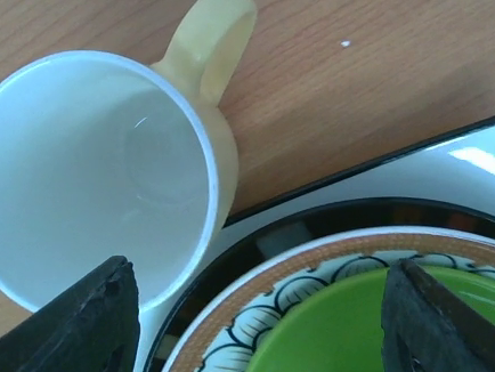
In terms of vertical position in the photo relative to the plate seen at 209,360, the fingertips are further up.
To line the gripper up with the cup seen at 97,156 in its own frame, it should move 2.9 inches left and 1.5 inches down.
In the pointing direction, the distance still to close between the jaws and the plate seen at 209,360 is 1.8 inches.
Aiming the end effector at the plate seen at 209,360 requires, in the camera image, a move down.
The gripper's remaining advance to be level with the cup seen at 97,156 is 4.1 inches.
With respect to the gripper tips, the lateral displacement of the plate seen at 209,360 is 0.8 inches left.
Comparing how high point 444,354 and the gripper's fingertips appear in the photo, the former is lower.
